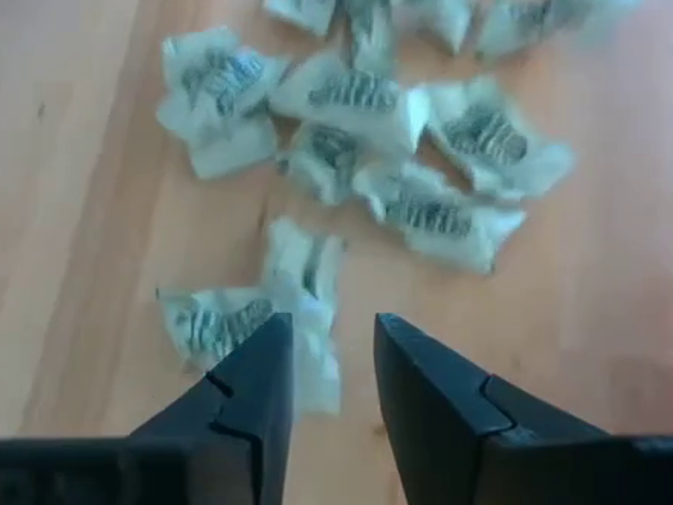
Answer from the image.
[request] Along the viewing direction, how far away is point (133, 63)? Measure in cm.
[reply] Around 18.4 centimeters.
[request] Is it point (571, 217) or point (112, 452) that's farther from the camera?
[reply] The more distant is point (571, 217).
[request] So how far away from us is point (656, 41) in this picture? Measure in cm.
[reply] Point (656, 41) sits about 19.5 centimeters away.
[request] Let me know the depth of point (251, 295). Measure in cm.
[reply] The camera is 15.0 centimeters from point (251, 295).
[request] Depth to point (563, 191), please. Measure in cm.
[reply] That's 17.3 centimeters.
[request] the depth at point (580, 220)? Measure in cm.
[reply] 17.0 centimeters from the camera.
